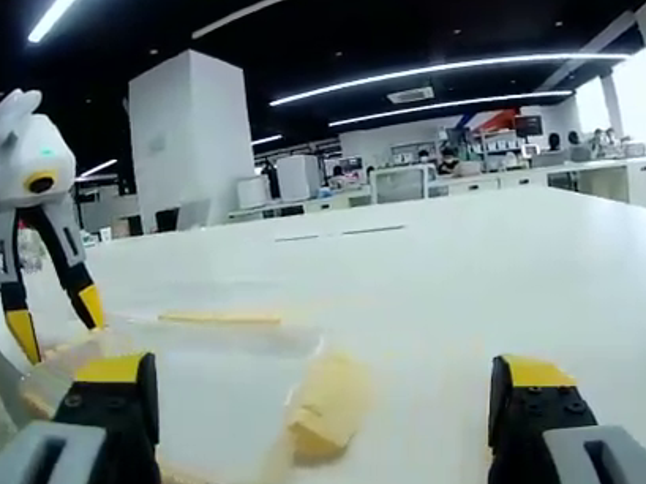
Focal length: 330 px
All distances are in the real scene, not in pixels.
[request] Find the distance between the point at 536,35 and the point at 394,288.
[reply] About 4.88 meters.
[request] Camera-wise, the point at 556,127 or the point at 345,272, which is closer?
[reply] The point at 345,272.
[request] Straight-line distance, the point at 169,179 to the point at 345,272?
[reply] About 3.30 meters.
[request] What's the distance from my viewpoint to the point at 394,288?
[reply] About 0.30 meters.
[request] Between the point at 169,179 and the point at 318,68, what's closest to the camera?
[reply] The point at 169,179.
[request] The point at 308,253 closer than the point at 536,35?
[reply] Yes.
